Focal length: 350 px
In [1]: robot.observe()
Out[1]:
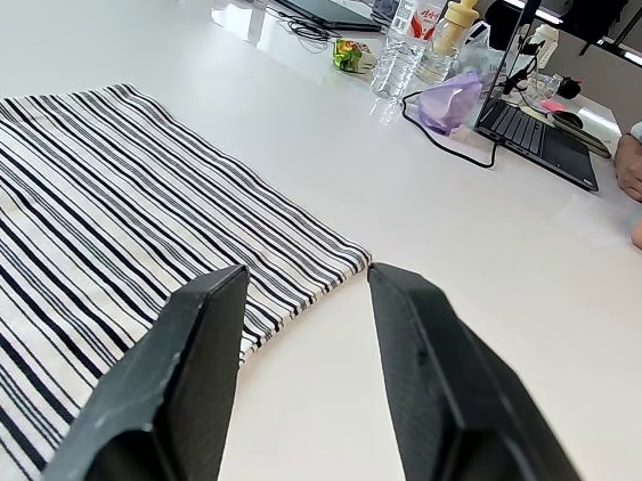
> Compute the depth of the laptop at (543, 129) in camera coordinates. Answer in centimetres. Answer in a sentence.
Relative to the camera, the laptop at (543, 129) sits at a depth of 84.5 centimetres.
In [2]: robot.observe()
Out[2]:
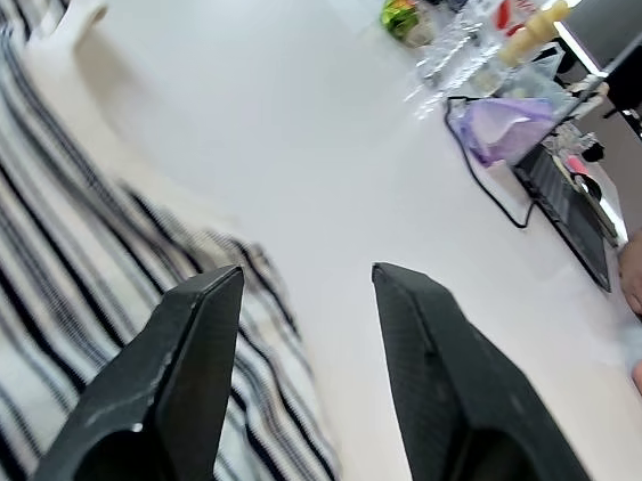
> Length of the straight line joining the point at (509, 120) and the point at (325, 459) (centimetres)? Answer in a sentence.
Measured point to point, the point at (509, 120) and the point at (325, 459) are 50.1 centimetres apart.
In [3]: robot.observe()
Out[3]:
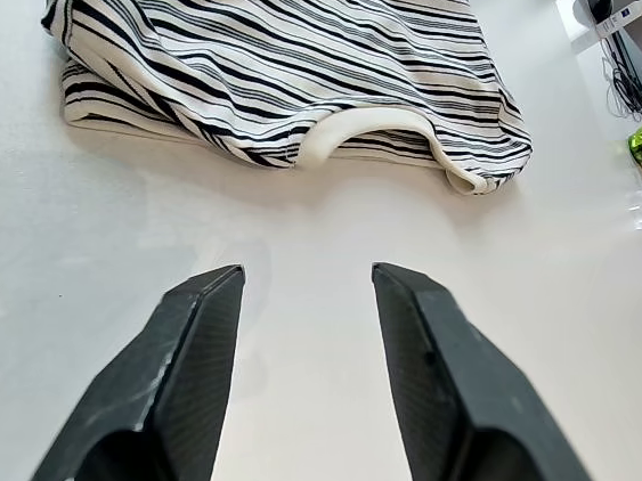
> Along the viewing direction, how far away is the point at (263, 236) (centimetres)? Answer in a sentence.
Along the camera's viewing axis, the point at (263, 236) is 16.7 centimetres out.
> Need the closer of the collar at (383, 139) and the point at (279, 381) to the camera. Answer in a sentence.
Between the point at (279, 381) and the collar at (383, 139), the nearer to the camera turns out to be the point at (279, 381).
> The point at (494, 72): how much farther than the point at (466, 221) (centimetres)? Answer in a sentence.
Seen from the camera, the point at (494, 72) lies further off than the point at (466, 221) by about 6.4 centimetres.
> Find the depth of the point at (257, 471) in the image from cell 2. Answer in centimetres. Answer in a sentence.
The scene depth at the point at (257, 471) in the image from cell 2 is 13.8 centimetres.
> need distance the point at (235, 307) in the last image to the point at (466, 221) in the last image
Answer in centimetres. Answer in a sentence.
Measured in 3D, the distance from the point at (235, 307) in the last image to the point at (466, 221) in the last image is 21.7 centimetres.
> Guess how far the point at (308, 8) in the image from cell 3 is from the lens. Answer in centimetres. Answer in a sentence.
The depth of the point at (308, 8) in the image from cell 3 is 22.7 centimetres.
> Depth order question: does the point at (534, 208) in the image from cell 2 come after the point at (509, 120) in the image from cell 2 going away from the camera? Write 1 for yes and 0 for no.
1
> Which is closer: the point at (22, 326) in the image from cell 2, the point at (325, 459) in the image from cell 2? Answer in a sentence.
The point at (22, 326) in the image from cell 2 and the point at (325, 459) in the image from cell 2 differ in depth, and the closer of them is the point at (22, 326) in the image from cell 2.
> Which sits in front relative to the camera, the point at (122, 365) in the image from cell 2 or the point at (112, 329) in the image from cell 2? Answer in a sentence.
The nearer to the camera, of the point at (122, 365) in the image from cell 2 and the point at (112, 329) in the image from cell 2, is the point at (122, 365) in the image from cell 2.
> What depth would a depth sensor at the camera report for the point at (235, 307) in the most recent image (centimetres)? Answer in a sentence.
The scene depth at the point at (235, 307) in the most recent image is 9.4 centimetres.
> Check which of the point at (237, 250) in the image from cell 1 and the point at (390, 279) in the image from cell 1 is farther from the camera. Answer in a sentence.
Given the point at (237, 250) in the image from cell 1 and the point at (390, 279) in the image from cell 1, the farther one from the lens is the point at (237, 250) in the image from cell 1.
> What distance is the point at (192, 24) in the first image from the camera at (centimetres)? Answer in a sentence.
The camera sees the point at (192, 24) in the first image at a depth of 59.6 centimetres.
